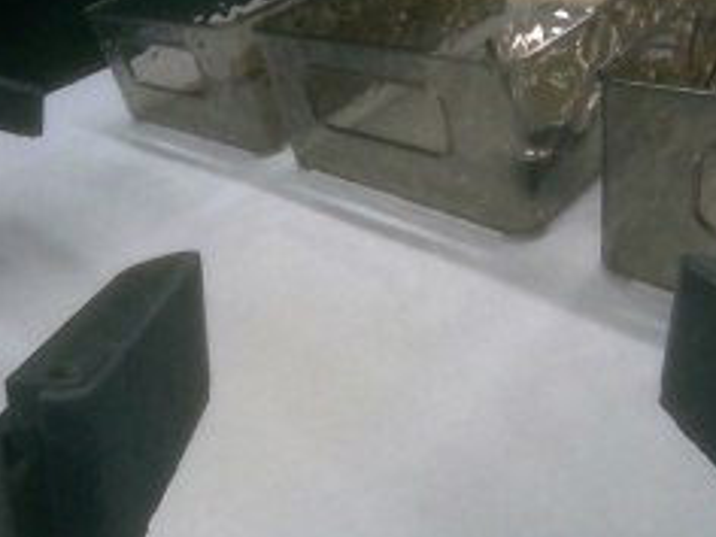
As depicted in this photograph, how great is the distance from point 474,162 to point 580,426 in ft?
0.360

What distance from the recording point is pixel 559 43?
232 millimetres

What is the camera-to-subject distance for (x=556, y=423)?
0.196 metres

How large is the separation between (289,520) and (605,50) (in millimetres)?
207

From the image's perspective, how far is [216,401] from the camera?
0.232m

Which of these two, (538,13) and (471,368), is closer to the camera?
(471,368)

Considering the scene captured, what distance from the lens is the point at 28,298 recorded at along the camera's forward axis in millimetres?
306

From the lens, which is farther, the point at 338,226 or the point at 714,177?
the point at 338,226

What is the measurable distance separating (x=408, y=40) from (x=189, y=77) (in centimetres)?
13.3

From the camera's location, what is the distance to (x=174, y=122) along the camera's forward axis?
0.418m

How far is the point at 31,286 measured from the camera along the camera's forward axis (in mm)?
315

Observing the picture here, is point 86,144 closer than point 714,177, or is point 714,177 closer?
point 714,177

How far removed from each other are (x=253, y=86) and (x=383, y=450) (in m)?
0.221

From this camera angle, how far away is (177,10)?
461 millimetres

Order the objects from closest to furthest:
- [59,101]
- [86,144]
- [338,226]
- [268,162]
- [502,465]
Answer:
[502,465], [338,226], [268,162], [86,144], [59,101]

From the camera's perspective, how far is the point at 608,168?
215mm

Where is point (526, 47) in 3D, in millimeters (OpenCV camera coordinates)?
(110, -145, 422)

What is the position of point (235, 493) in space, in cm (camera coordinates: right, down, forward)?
(-3.6, 6.7, 20.0)

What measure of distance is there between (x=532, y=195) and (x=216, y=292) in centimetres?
13.6

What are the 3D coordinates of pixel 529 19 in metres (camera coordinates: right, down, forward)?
(0.122, -0.177, 0.460)

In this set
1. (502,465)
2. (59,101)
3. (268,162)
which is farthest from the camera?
(59,101)

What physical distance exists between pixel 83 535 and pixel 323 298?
0.197 metres

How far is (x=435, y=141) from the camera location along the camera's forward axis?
287 mm
